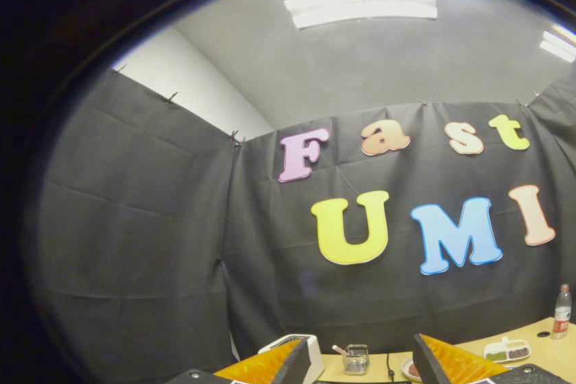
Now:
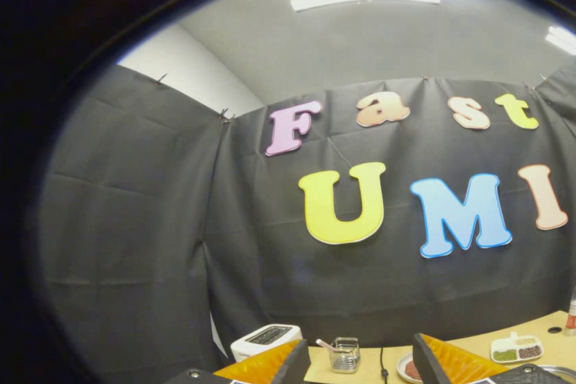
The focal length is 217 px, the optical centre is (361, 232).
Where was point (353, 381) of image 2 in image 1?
[364, 380]
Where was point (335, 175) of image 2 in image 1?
[343, 203]
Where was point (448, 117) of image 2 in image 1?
[444, 144]
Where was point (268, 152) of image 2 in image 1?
[281, 178]
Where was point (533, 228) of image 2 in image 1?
[522, 245]
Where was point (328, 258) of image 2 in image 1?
[339, 277]
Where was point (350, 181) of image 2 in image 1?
[358, 208]
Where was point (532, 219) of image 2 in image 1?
[521, 236]
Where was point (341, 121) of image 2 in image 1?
[348, 149]
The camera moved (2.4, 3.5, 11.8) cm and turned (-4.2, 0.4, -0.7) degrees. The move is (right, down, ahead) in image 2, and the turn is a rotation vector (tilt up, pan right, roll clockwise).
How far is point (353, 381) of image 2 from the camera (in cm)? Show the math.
Same point in image 1: (364, 380)
Lens distortion: too large to triangulate
Depth ≈ 50.9 cm
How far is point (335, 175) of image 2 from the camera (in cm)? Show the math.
Same point in image 1: (343, 203)
Lens distortion: too large to triangulate
Depth ≈ 87.3 cm
